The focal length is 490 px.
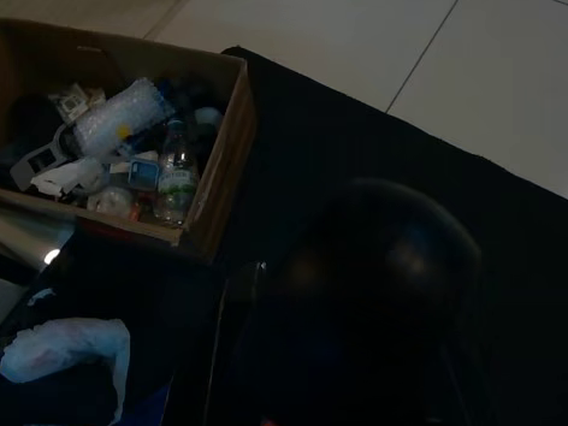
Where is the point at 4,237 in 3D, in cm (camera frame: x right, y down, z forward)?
(-42.5, 3.7, 72.0)

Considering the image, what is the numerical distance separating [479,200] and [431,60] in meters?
0.255

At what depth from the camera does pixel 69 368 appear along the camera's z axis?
24.08 inches

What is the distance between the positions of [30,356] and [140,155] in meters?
0.284

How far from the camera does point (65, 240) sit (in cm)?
71.5

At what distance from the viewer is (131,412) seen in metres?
0.619

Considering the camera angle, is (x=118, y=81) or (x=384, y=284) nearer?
(x=384, y=284)

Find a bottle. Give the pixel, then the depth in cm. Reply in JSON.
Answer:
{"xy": [175, 178], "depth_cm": 62.6}

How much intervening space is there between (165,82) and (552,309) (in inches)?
23.24

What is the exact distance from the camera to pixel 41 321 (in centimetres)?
66.1

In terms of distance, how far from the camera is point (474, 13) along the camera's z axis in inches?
32.07

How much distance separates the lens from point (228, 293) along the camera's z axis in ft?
0.270

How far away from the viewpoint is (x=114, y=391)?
2.017ft

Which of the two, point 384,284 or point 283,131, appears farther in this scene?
point 283,131

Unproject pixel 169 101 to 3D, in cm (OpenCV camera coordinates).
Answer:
(-16.1, -15.5, 66.2)

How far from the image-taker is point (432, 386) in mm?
69

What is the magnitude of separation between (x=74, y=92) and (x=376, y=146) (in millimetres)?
489
